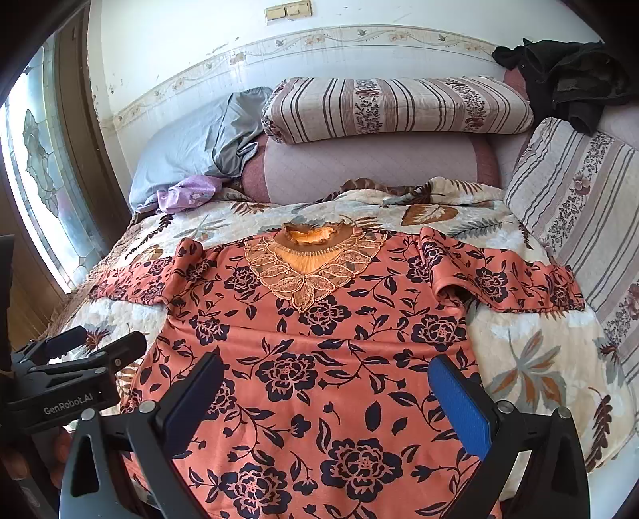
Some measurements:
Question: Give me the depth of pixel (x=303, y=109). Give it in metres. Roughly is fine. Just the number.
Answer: 0.47

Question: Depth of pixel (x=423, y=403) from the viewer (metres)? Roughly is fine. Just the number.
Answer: 0.23

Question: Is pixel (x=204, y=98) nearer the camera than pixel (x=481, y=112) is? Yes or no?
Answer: no

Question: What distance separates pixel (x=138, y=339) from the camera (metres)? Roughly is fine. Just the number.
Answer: 0.13

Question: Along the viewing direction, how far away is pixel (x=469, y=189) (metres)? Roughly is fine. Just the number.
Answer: 0.53

